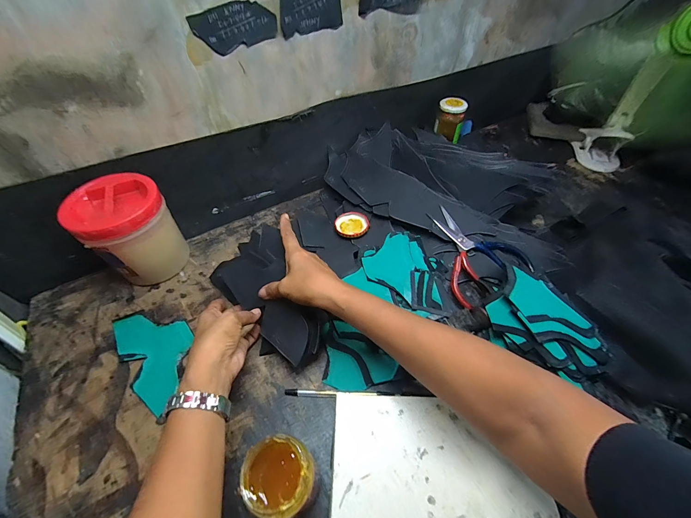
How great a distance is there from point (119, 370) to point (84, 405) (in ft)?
0.164

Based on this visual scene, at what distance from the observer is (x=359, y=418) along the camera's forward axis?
0.340 metres

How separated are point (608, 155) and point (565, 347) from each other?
579 mm

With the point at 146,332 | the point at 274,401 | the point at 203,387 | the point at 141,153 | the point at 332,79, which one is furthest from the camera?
the point at 332,79

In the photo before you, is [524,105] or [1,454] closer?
[1,454]

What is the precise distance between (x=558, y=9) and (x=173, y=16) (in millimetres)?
796

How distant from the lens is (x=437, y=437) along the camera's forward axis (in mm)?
327

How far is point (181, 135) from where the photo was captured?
19.19 inches

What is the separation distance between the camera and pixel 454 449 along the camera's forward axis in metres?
0.319

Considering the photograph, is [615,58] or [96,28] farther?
[615,58]

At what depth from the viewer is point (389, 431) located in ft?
1.084

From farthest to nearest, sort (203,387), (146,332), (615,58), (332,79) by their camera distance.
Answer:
(615,58) > (332,79) > (146,332) > (203,387)

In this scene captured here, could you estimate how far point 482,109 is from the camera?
76.0cm

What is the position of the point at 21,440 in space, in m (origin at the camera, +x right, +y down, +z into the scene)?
(-0.387, 0.217, 0.351)

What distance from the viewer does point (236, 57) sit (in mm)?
450

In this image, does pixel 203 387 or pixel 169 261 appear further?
pixel 169 261

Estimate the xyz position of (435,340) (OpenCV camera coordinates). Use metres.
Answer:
(0.088, 0.080, 0.289)

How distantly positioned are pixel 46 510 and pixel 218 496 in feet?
0.723

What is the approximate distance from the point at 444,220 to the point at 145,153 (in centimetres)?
51.1

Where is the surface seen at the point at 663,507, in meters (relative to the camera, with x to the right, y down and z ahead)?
(0.186, 0.145, 0.171)

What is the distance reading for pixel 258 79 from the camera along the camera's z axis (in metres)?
0.488

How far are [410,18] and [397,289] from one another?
499 millimetres

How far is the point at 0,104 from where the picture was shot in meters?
0.367
